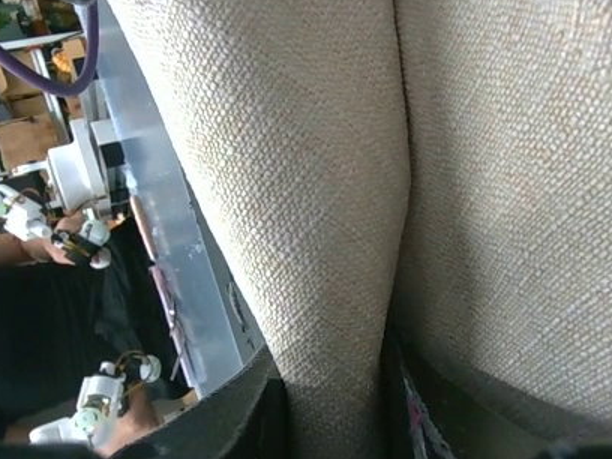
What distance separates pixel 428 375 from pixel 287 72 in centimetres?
5.9

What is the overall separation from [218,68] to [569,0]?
5.0cm

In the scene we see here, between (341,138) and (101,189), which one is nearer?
(341,138)

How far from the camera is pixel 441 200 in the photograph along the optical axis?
108 millimetres

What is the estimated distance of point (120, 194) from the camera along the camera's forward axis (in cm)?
84.4

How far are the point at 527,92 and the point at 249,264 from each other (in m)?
0.052

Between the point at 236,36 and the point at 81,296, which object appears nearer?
the point at 236,36

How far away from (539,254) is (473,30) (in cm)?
3.5

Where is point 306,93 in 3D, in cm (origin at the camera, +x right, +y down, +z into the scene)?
(0.0, -2.1, 9.3)

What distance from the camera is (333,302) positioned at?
100mm

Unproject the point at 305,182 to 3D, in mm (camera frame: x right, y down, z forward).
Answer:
(0, -7, 94)

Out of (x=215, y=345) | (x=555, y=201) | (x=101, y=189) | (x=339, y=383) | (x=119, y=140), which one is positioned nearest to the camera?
(x=555, y=201)

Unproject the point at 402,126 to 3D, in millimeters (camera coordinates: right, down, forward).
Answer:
(18, -19, 107)

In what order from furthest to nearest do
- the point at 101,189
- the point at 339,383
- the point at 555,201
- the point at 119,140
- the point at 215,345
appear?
the point at 101,189, the point at 119,140, the point at 215,345, the point at 339,383, the point at 555,201

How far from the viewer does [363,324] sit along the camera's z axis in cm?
10.4

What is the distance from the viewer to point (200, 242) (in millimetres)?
375

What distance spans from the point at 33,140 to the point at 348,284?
3430mm

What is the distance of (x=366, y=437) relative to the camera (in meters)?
0.108

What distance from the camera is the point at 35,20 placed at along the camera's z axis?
3.568 m

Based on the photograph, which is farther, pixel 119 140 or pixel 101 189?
pixel 101 189

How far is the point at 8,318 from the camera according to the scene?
93.3 cm

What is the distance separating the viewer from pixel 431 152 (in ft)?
0.348
